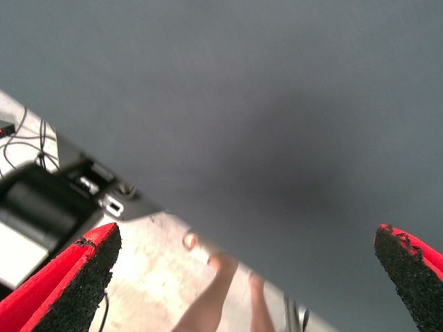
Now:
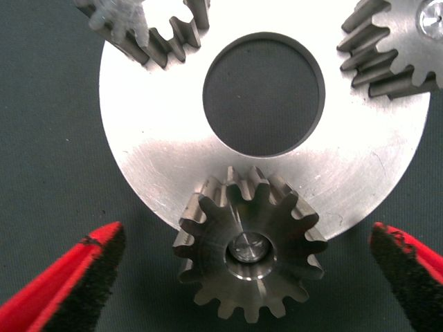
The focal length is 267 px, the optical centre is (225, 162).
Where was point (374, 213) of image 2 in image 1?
out of view
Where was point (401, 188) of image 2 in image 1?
out of view
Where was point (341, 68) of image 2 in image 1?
out of view
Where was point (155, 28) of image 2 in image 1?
out of view
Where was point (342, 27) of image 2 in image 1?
out of view
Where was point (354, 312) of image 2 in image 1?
out of view
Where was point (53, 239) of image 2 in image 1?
out of view
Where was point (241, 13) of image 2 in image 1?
out of view
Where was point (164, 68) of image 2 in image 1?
out of view
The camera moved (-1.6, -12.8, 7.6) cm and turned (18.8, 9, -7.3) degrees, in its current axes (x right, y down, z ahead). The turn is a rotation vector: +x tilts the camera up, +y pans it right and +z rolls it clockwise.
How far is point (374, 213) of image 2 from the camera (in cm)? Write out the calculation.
Match in image 1: out of view, so can't triangulate
Depth by eye ≈ 12.4 cm
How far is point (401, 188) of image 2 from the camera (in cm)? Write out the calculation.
Match in image 1: out of view, so can't triangulate
Depth by eye ≈ 12.2 cm
